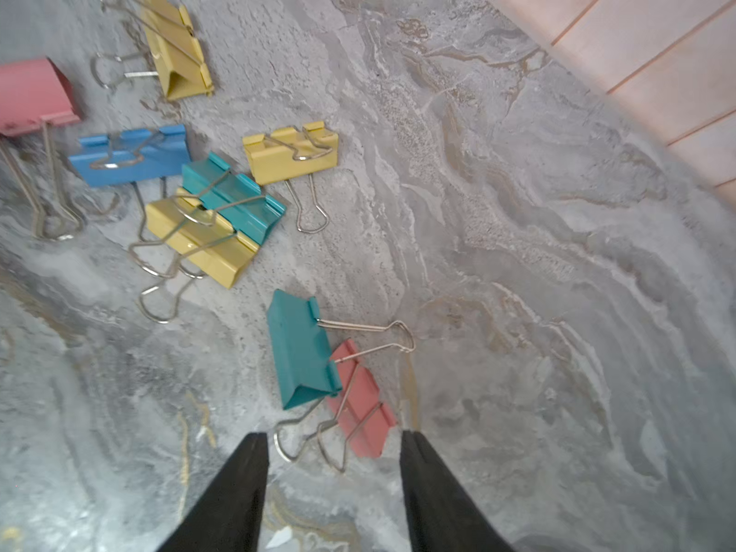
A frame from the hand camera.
<question>What is the lateral distance, with direction, from the gripper tips to the pink clip @ <361, 401>? Use a full sentence.</question>
<answer>The left-right offset of the pink clip @ <361, 401> with respect to the end effector is 1.2 centimetres to the right.</answer>
<question>Give me the fingertip distance to the teal clip @ <299, 349>. Use a full sentence.</question>
<answer>Distance from the claw tips to the teal clip @ <299, 349> is estimated at 5.4 centimetres.</answer>
<question>How far forward, along the gripper's axis, is the pink clip @ <361, 401> from the tips of the jaws? Use a full sentence.</question>
<answer>Looking down the gripper's axis, the fingertips are behind the pink clip @ <361, 401> by 5.8 centimetres.</answer>
